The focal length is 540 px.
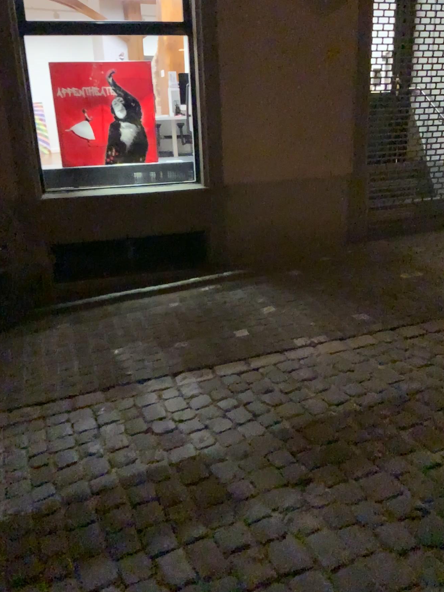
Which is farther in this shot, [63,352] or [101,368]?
[63,352]

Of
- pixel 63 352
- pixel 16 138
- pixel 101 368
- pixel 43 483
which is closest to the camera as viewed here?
pixel 43 483

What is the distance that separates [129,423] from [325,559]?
135cm

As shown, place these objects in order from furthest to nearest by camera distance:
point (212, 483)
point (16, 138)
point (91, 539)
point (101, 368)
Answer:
point (16, 138) > point (101, 368) > point (212, 483) > point (91, 539)

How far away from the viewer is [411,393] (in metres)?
2.85

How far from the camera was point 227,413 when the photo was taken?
2.85 m

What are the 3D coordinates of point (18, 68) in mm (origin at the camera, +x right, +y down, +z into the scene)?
(-1644, -1842, 4332)

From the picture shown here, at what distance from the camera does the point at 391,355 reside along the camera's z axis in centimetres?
333

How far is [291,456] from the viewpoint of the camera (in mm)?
2412

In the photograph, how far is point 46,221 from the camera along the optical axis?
4696 millimetres

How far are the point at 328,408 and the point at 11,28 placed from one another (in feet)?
12.5

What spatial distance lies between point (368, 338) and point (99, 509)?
2.13m

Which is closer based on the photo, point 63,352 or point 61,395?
point 61,395

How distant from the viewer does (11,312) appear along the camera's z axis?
4.31 m

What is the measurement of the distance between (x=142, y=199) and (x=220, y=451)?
9.85ft

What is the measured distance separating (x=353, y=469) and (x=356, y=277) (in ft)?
8.46

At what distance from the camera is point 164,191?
4.98 m

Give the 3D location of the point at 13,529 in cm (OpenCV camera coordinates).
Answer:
(-83, 93, 215)

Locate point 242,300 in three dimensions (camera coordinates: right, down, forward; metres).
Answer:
(0.17, 0.03, 4.42)

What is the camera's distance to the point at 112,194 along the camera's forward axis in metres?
4.82

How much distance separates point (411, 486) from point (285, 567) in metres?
0.64

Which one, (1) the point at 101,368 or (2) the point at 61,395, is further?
(1) the point at 101,368

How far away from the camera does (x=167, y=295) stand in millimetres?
4669
